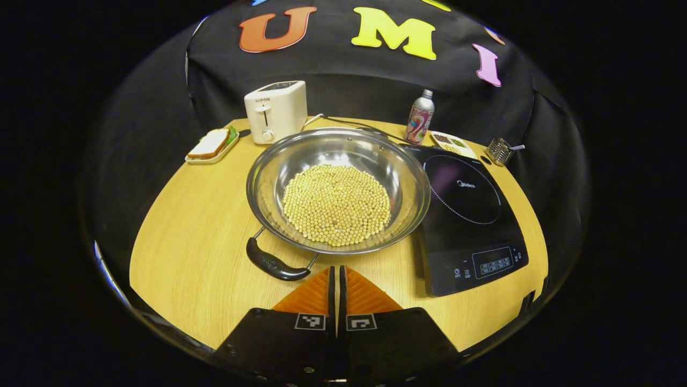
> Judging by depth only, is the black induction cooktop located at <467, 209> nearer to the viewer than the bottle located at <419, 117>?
Yep.
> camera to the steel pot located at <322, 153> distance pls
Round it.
0.32 m.
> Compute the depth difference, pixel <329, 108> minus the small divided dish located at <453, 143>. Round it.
0.14 m.
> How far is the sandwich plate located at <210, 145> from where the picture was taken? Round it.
0.33 m.
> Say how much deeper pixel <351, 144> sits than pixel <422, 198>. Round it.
0.10 m.
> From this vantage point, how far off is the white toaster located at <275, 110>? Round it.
0.31 m.
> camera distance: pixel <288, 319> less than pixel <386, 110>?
Yep.
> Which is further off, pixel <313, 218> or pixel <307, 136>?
Pixel <307, 136>.
